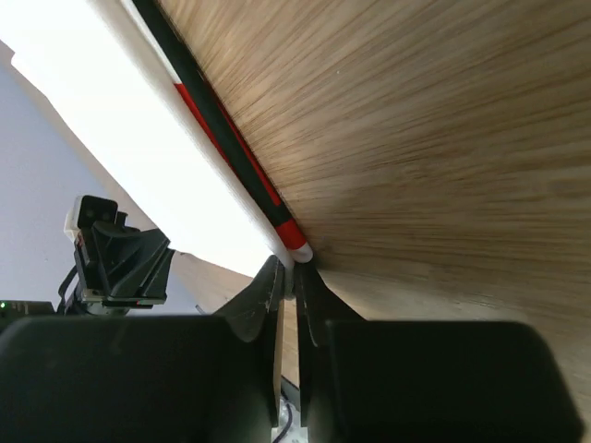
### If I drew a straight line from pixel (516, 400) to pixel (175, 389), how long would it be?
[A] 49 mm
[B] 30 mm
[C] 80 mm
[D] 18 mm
B

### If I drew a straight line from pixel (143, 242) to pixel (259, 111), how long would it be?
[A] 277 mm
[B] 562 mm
A

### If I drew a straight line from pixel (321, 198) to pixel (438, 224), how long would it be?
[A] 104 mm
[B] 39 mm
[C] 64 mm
B

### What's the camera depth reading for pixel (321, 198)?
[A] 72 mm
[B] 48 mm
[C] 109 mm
C

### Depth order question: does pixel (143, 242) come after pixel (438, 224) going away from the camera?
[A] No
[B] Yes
B

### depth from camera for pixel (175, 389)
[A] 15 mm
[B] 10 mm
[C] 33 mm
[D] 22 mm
C

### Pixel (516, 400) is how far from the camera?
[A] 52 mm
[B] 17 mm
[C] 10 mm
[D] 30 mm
D

